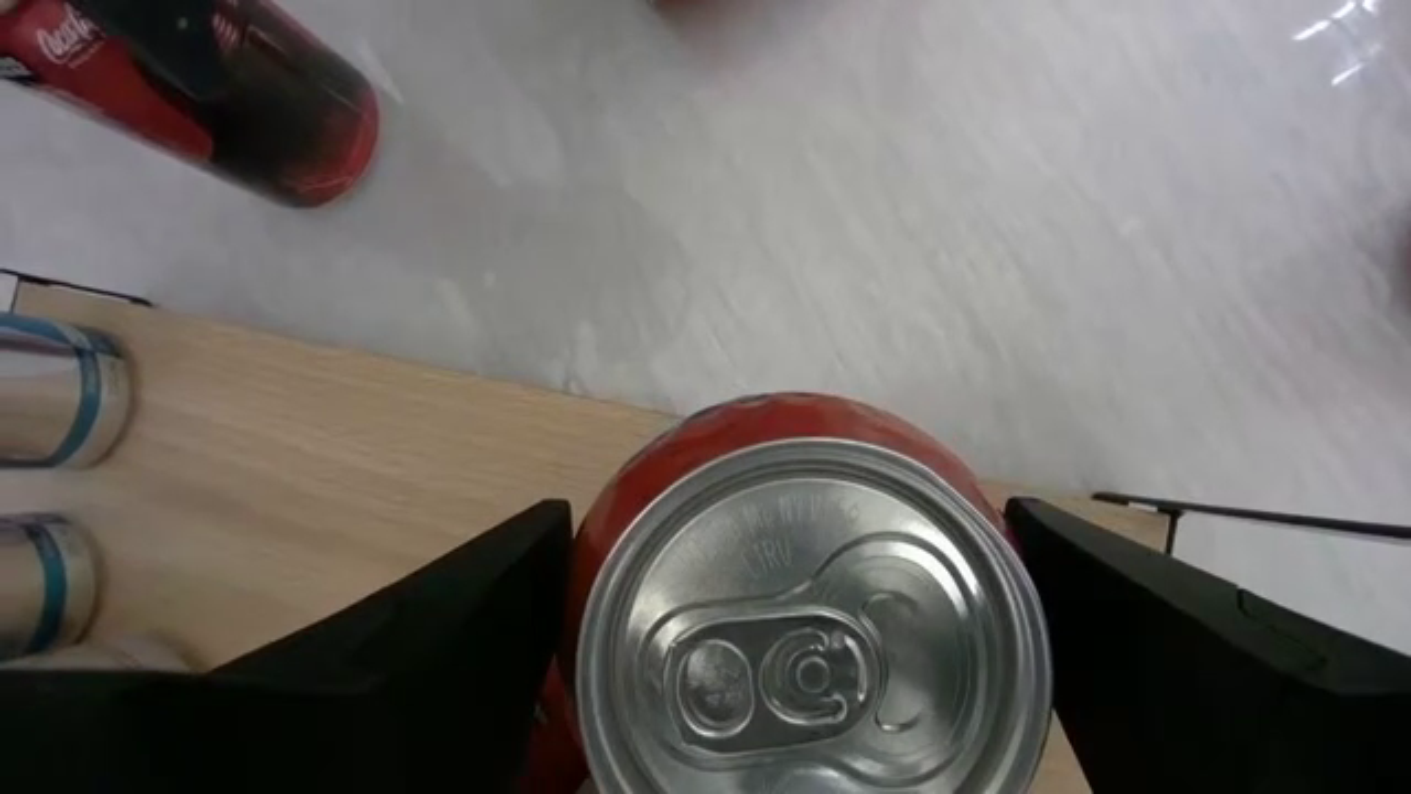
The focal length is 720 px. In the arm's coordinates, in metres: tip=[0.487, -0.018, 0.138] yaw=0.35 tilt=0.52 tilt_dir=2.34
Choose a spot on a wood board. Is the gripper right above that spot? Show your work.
Wood board: pixel (331, 466)
Going straight down, the gripper lands at: (777, 528)
Gap right in the image ≈ -0.161 m
Gap up in the image ≈ 0.014 m
Image right, in the arm's axes = (cos(yaw), sin(yaw)) = (cos(0.35), sin(0.35)) = (0.939, 0.343)
Image up, in the arm's axes = (-sin(yaw), cos(yaw)) = (-0.343, 0.939)
Move = gap right × image right + gap up × image up = -0.161 × (0.939, 0.343) + 0.014 × (-0.343, 0.939) = (-0.156, -0.042) m
Target = tip + move = (0.487, -0.018) + (-0.156, -0.042) = (0.331, -0.060) m
Length of the move = √((-0.156)² + (-0.042)²) = 0.162 m
Lined up (within 0.02 m)? 0.162 ≥ 0.02, so no
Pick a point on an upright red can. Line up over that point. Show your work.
Upright red can: pixel (805, 596)
Going straight down, the gripper lands at: (777, 528)
Gap right in the image ≈ 0.007 m
Gap up in the image ≈ -0.007 m
Image right, in the arm's axes = (cos(yaw), sin(yaw)) = (cos(0.35), sin(0.35)) = (0.939, 0.343)
Image up, in the arm's axes = (-sin(yaw), cos(yaw)) = (-0.343, 0.939)
Move = gap right × image right + gap up × image up = 0.007 × (0.939, 0.343) + (-0.007) × (-0.343, 0.939) = (0.009, -0.004) m
Target = tip + move = (0.487, -0.018) + (0.009, -0.004) = (0.496, -0.022) m
Length of the move = √(0.009² + (-0.004)²) = 0.010 m
Lined up before the move (within 0.02 m)? 0.010 < 0.02, so yes
